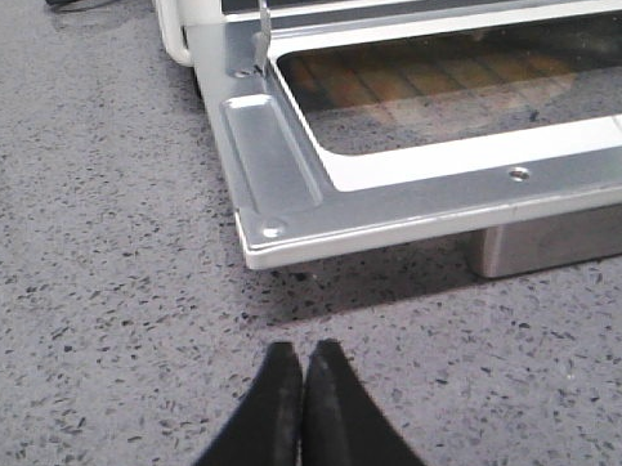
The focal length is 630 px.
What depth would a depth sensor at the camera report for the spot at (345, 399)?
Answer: 9.1 cm
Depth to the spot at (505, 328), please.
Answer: 18.6 cm
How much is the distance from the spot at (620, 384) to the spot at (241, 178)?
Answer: 11.7 cm
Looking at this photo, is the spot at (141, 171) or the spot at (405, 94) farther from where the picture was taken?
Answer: the spot at (405, 94)
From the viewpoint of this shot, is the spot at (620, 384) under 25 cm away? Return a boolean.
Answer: true
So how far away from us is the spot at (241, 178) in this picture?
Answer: 19.1 cm
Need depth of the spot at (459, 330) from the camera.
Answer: 18.7 cm
